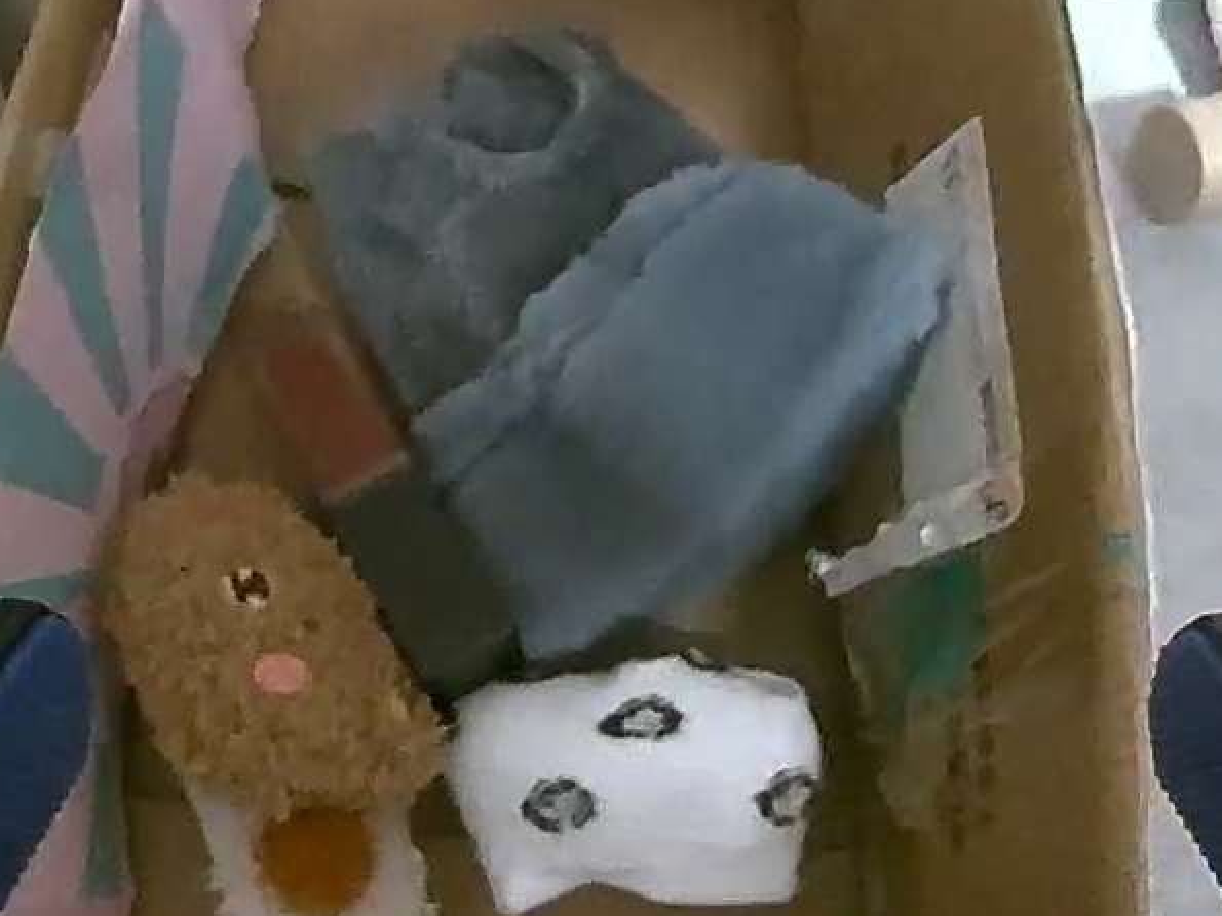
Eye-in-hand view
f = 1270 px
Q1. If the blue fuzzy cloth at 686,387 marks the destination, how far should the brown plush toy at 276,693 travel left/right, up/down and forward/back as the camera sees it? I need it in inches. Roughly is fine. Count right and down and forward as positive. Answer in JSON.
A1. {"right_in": 3, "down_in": -2, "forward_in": 1}

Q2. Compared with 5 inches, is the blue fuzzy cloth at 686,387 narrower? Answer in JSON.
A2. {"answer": true}

